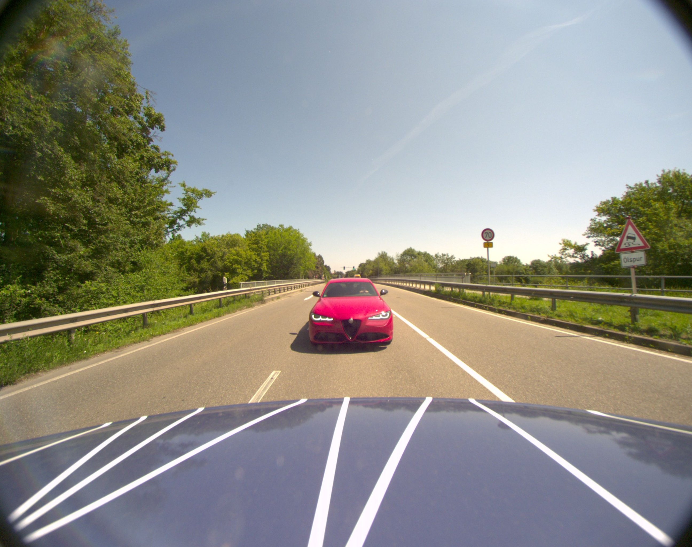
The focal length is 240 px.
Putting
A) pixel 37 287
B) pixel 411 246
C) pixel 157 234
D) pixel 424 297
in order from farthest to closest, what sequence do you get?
1. pixel 411 246
2. pixel 424 297
3. pixel 157 234
4. pixel 37 287

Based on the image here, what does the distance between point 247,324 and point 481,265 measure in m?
75.2

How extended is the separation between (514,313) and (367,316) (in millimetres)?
6330

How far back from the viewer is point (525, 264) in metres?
79.3

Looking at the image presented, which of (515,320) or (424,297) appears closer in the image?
(515,320)

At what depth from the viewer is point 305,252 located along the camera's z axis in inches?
2334

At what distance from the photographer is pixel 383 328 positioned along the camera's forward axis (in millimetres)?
5036

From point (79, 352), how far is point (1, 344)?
1.08 metres

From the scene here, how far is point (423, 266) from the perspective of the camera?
62209 millimetres

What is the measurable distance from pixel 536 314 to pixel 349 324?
6.75m

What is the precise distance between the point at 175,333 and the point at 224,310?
3661 millimetres

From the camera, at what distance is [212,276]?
4711cm

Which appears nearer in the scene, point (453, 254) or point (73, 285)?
point (73, 285)

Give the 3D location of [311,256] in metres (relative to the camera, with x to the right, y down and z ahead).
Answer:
(-8.54, -4.69, 57.72)

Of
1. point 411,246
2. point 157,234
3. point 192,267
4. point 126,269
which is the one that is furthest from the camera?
point 411,246

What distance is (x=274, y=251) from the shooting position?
56382mm

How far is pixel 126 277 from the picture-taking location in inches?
422

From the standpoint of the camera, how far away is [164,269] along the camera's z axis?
433 inches

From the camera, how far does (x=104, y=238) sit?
855cm

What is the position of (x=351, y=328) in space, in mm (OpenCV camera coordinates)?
(80, 1111, 5165)

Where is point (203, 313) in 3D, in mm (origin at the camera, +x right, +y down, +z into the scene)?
(-5955, 1541, 10043)

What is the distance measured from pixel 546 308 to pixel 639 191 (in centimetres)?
2447

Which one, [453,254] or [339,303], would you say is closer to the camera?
[339,303]
